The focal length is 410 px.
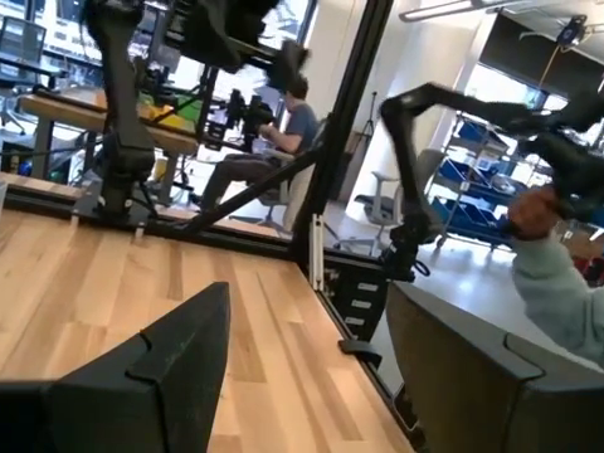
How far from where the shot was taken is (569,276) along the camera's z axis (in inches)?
23.91

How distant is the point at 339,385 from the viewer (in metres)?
0.481

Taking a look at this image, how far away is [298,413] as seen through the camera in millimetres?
416

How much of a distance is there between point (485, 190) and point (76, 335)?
4595 mm

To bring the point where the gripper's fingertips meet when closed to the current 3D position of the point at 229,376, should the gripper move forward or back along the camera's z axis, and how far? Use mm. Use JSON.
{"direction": "forward", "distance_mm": 324}

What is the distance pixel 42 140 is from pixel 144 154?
146.6 centimetres

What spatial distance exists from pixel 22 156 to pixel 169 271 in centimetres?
212.5

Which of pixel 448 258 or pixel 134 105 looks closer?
pixel 134 105

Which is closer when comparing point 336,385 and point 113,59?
point 336,385

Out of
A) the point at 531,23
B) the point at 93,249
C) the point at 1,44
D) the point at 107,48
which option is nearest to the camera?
the point at 93,249

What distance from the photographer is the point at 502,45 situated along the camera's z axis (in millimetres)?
4687

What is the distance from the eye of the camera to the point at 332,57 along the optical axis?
4.121m

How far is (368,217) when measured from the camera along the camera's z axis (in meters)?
3.467

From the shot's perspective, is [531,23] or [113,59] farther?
[531,23]

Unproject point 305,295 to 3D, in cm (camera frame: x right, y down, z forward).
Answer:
(0.4, 11.6, 68.8)

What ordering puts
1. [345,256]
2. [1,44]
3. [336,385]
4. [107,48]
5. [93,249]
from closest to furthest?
[336,385]
[93,249]
[107,48]
[345,256]
[1,44]

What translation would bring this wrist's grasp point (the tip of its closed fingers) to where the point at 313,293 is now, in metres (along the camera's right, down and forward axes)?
(0.016, 0.096, 0.595)

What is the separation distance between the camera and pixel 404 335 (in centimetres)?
9.7

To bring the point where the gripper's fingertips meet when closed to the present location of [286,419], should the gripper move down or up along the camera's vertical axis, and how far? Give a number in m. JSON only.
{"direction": "down", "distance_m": 0.172}

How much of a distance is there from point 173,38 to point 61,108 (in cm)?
162.7

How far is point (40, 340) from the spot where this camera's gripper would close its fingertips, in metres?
0.400

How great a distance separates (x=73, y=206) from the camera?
0.681 m

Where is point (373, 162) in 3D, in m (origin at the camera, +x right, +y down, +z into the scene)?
(0.677, -0.611, 3.982)

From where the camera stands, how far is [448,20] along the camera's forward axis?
13.760ft

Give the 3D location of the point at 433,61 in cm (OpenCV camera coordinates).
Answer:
(134.8, -170.5, 428.1)

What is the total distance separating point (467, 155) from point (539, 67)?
5.149 feet

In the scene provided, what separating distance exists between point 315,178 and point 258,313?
30.0 centimetres
